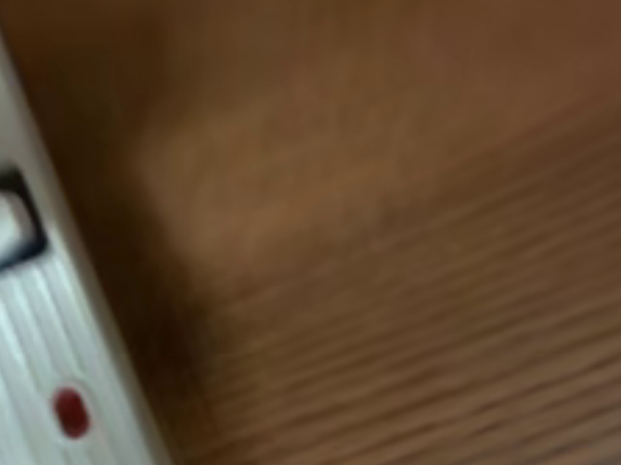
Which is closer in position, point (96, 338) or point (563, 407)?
point (96, 338)

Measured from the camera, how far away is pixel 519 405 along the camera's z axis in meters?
0.156

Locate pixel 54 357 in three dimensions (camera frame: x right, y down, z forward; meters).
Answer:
(-0.038, 0.019, 0.130)

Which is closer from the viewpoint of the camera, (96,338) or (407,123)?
(96,338)

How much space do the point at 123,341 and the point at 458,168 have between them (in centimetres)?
6.2

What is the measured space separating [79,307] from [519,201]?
7.3 centimetres

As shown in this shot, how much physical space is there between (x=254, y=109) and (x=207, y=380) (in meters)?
0.046

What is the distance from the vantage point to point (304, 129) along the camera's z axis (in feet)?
0.509

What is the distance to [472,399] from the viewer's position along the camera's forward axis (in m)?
0.156

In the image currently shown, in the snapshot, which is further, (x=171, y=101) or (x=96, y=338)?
(x=171, y=101)

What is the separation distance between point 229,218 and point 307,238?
13mm

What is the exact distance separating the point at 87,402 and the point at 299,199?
1.94 inches

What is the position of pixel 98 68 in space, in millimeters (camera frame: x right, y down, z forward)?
(-36, -28, 153)

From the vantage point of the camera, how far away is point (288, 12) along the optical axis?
15.6 cm

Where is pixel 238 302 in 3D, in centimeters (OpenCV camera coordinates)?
(-1.2, 1.2, 15.3)

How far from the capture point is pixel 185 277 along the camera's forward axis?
6.01 inches

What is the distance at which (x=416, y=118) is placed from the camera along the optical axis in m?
0.156

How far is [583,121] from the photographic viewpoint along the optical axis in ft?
0.520

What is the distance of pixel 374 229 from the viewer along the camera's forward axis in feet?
0.509

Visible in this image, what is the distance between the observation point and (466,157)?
6.17 inches
